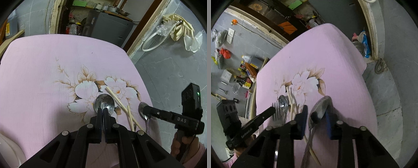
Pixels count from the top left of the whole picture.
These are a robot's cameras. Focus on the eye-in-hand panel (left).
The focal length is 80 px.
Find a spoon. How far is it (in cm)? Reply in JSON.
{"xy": [104, 102], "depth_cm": 14.6}
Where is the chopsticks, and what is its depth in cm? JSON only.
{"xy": [116, 98], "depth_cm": 17.6}
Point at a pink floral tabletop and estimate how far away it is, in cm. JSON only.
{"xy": [38, 77], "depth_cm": 13.1}
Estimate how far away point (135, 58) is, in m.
0.738
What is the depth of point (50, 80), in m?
0.141
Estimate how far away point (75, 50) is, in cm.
20.2
